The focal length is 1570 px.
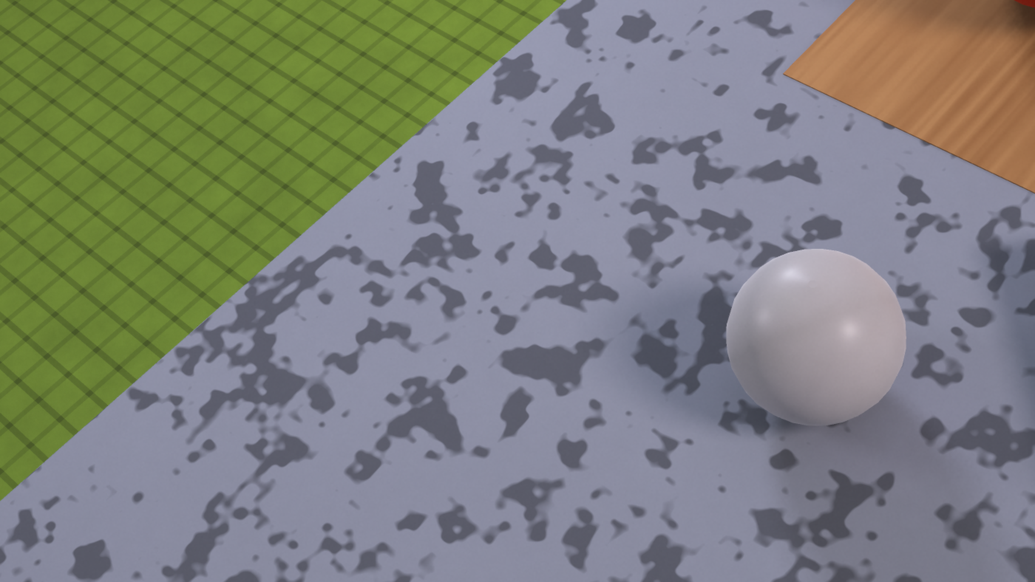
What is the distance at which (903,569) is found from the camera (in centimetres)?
33.8

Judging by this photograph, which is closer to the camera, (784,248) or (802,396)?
(802,396)

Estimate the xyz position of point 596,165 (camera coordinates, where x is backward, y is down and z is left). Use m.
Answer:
(-0.423, -0.034, -0.021)

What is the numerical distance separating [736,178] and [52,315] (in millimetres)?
1369

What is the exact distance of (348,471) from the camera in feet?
1.241

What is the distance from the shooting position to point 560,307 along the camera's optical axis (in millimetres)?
397

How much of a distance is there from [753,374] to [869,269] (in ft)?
0.114

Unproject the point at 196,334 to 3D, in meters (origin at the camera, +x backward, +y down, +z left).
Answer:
(-0.412, 0.011, 0.084)

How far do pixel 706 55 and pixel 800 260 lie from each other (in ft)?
0.370

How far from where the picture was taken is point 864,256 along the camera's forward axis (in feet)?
1.278

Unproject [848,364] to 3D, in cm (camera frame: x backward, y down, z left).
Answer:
(-33.5, 1.6, -7.1)

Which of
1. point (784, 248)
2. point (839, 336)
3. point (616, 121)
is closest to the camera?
point (839, 336)

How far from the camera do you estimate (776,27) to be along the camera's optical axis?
442 millimetres

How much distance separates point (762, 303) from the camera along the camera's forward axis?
0.342m

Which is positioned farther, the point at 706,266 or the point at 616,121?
the point at 616,121

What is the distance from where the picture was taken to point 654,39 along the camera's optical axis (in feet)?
1.470

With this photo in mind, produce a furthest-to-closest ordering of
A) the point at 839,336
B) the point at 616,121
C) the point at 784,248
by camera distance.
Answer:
the point at 616,121
the point at 784,248
the point at 839,336

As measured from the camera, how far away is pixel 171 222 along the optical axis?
1.715 meters

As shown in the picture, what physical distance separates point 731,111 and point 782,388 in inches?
4.36

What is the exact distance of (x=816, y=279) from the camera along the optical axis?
1.111 feet

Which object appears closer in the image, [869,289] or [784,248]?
[869,289]
